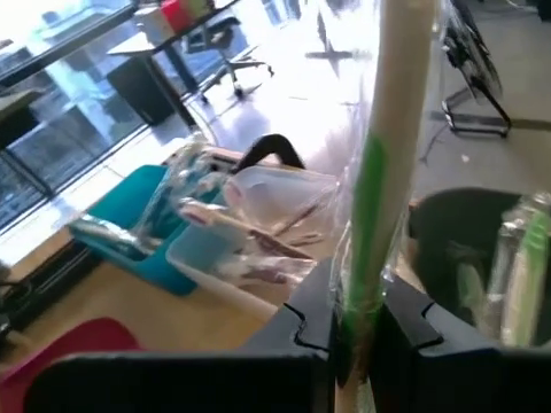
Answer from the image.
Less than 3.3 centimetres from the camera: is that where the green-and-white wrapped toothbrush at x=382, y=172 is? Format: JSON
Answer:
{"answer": false}
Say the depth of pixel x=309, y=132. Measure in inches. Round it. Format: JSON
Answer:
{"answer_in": 90}
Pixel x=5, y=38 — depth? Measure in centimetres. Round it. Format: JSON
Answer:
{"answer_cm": 280}
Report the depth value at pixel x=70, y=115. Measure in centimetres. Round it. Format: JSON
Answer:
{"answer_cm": 313}
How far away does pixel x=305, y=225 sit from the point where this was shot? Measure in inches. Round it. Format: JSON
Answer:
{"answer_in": 12}
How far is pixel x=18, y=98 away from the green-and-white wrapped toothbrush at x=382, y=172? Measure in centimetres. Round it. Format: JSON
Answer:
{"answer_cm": 102}
